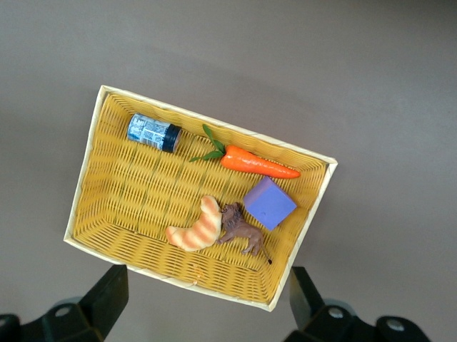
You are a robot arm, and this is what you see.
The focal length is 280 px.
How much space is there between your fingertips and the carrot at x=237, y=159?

about 31.3 centimetres

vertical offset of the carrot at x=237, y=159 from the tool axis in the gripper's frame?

4.5 centimetres up

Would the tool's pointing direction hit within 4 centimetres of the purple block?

no

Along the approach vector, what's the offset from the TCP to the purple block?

about 28.5 centimetres

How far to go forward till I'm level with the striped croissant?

about 32.0 centimetres

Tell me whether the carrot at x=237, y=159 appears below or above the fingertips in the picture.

above

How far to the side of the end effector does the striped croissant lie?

4.2 centimetres left

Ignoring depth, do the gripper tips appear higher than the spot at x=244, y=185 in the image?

no

